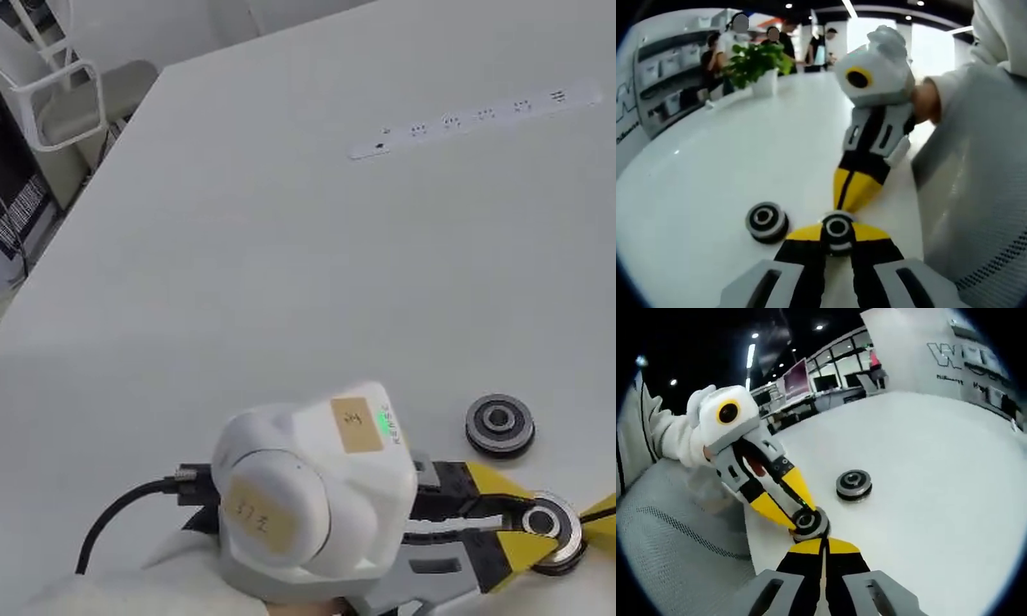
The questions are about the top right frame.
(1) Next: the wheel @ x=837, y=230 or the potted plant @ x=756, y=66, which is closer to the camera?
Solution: The wheel
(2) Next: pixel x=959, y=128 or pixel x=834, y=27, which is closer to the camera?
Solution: Pixel x=959, y=128
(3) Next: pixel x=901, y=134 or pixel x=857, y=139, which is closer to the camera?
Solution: Pixel x=901, y=134
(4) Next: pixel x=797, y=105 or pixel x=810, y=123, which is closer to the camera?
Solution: Pixel x=810, y=123
